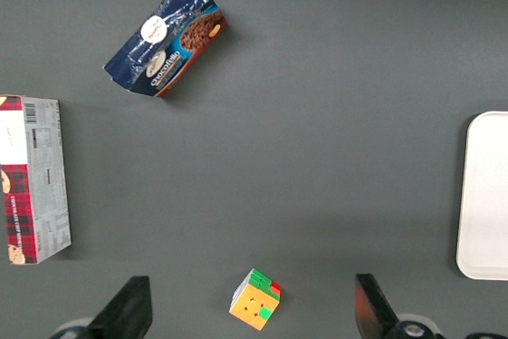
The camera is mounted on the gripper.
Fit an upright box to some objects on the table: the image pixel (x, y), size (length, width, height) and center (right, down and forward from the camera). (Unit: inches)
rubik's cube: [255, 299]; [2.5, 2.4, 2.5]; [0.1, 7.6, 21.6] in

